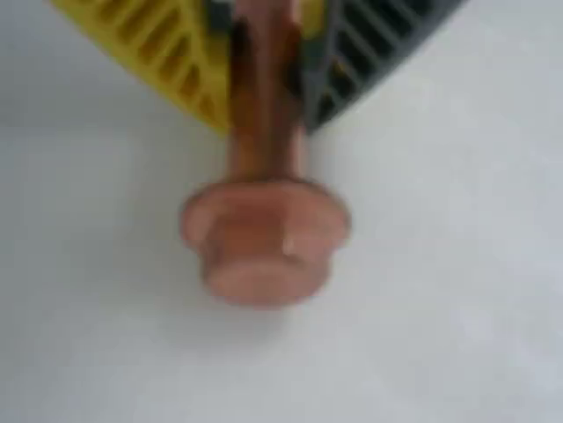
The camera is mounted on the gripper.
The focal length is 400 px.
How far off is the surface at [435, 51] from whoever took this picture?
About 5.4 in
